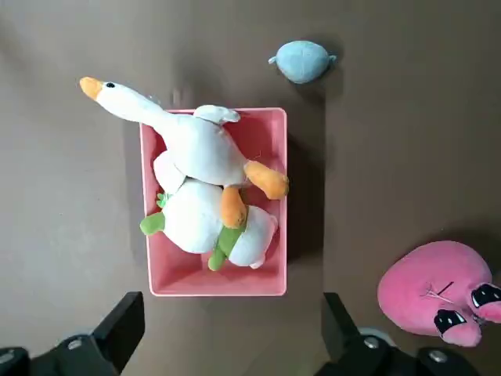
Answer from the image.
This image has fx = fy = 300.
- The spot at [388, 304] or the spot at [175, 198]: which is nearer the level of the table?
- the spot at [388, 304]
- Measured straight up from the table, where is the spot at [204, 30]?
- 0.0cm
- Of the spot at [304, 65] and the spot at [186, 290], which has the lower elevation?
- the spot at [304, 65]
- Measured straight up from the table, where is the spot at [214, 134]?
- 10.6cm
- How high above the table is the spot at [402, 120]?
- 0.0cm
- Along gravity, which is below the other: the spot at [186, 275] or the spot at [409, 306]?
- the spot at [186, 275]
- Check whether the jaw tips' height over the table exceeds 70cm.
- no
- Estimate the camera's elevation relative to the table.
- 60.0cm
